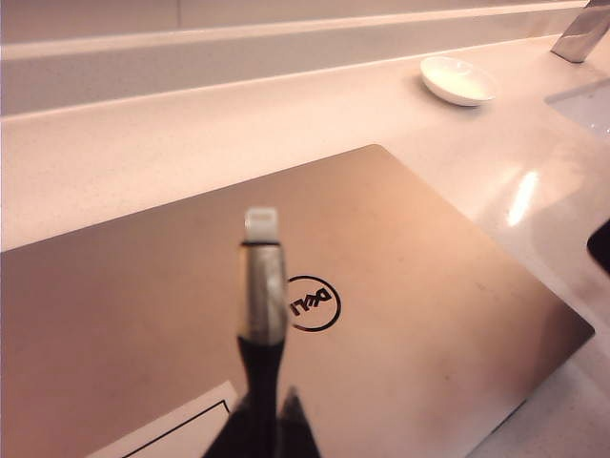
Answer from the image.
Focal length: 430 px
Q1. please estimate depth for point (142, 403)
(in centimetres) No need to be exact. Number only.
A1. 20

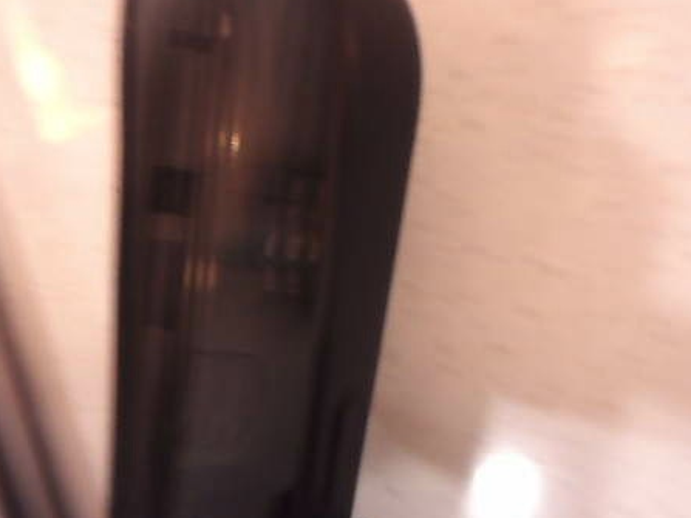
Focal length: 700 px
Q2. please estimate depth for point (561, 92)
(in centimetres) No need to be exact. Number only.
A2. 10

